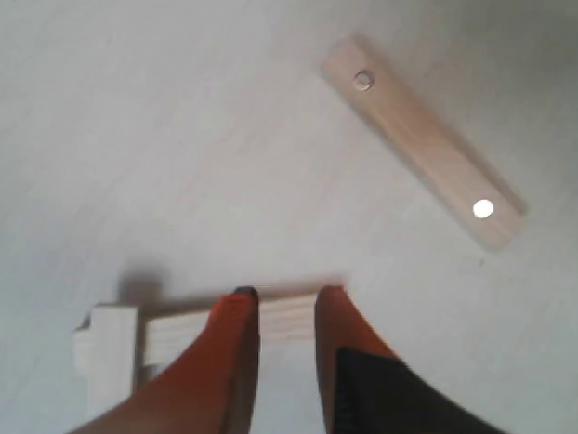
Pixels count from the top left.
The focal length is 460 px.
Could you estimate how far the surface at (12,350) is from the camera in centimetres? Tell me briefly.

Roughly 19.1 centimetres from the viewpoint.

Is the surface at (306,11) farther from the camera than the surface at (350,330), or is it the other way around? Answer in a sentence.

The surface at (306,11) is further away.

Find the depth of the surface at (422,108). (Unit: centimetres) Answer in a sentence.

It's about 20.2 centimetres away.

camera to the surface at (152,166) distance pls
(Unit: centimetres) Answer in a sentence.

Its depth is about 19.5 centimetres.

